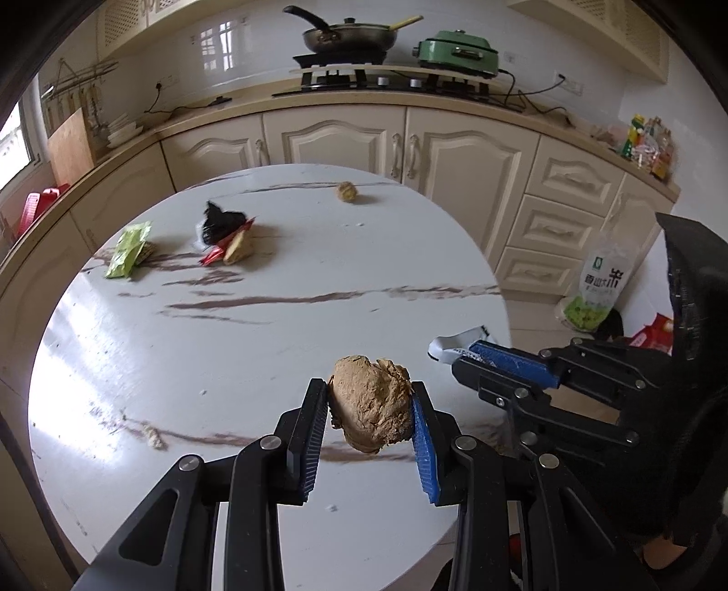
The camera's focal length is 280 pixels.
Please tell me the depth of pixel <484, 93> as seen from the camera.
A: 36.9 centimetres B: 9.5 centimetres C: 18.7 centimetres D: 72.9 centimetres
D: 72.9 centimetres
Estimate the camera's range to pixel <582, 162>.
A: 292.8 centimetres B: 629.2 centimetres C: 136.3 centimetres D: 63.4 centimetres
D: 63.4 centimetres
I'm trying to tell which is farther from the camera, pixel <432, 442> or pixel <330, 197>.
A: pixel <432, 442> B: pixel <330, 197>
B: pixel <330, 197>
What is the Euclidean distance between pixel <484, 93> and pixel <330, 197>?
A: 53.3 centimetres B: 90.9 centimetres
B: 90.9 centimetres
Let me know the depth of pixel <561, 325>.
A: 168.6 centimetres B: 111.9 centimetres
B: 111.9 centimetres
